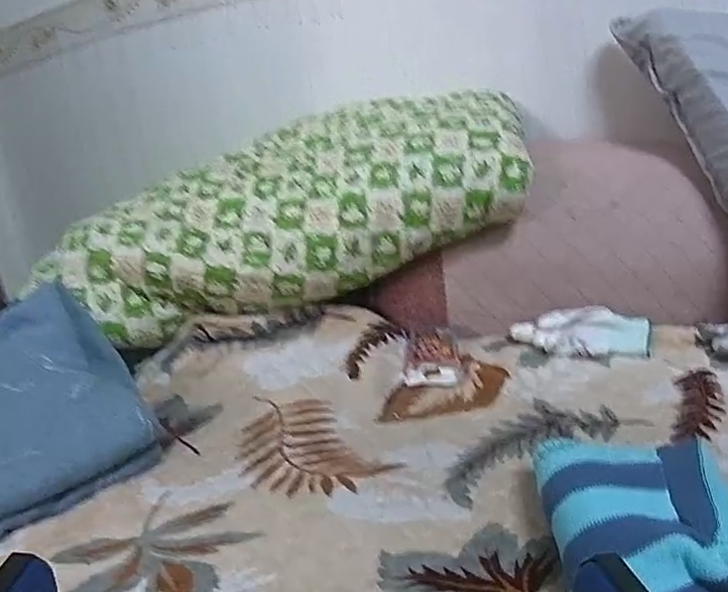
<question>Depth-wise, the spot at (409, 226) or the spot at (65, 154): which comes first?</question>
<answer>The spot at (409, 226).</answer>
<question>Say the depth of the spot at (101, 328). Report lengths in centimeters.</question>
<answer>68.4 cm.</answer>
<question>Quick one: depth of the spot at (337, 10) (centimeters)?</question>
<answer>97.7 cm.</answer>
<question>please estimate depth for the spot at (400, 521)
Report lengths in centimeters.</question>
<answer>47.8 cm.</answer>
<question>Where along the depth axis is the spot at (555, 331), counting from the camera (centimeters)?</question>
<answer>73.4 cm.</answer>
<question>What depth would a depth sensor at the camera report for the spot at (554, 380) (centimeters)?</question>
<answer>66.2 cm.</answer>
